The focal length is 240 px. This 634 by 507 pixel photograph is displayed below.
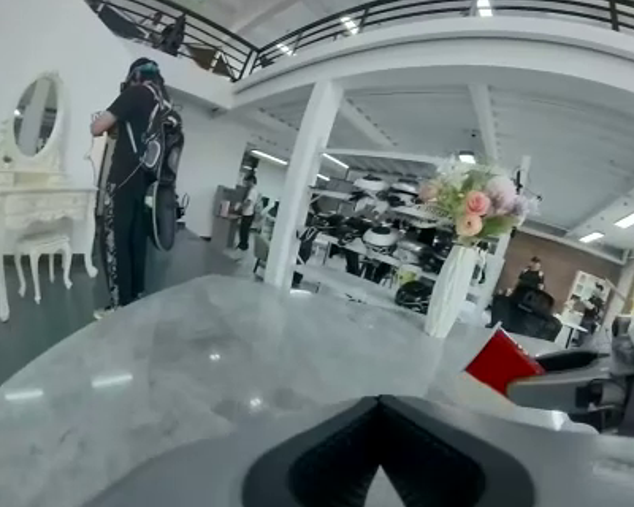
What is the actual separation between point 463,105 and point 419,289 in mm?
2185

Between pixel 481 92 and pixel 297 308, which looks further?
pixel 481 92

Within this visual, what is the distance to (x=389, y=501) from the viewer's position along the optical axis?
0.121 meters

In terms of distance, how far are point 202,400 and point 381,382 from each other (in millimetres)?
216

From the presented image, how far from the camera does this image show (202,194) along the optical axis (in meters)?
4.986

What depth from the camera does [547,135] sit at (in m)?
1.807

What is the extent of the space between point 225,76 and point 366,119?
2.695 metres

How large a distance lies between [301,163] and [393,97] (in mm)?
1499

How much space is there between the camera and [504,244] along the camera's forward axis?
1230mm

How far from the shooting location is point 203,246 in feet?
14.419

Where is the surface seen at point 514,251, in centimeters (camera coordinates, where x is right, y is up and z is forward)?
(431.3, 15.7, 417.8)

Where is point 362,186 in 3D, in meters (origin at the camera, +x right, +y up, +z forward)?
(0.379, 0.595, 2.048)

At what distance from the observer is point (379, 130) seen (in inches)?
151.17

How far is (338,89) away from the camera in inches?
96.48

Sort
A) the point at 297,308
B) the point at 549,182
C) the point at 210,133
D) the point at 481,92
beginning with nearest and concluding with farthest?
the point at 297,308 < the point at 481,92 < the point at 549,182 < the point at 210,133

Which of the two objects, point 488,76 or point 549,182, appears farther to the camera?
point 549,182

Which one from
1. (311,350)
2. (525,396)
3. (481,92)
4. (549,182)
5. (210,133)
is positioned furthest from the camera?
(210,133)

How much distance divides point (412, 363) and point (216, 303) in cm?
36.6

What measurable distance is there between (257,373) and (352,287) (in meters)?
1.993

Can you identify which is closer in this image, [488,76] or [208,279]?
[208,279]

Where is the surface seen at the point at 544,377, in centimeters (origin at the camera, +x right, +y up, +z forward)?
(19.3, -10.6, 13.0)

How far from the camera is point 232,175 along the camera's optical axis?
5.311m

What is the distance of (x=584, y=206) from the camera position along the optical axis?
2651 millimetres
